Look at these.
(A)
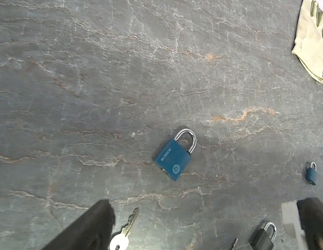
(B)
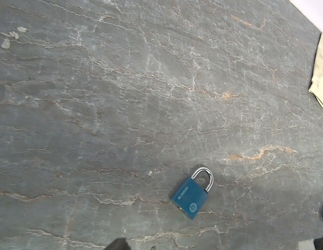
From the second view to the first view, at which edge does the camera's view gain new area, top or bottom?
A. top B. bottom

B.

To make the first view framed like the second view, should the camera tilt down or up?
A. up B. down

A.

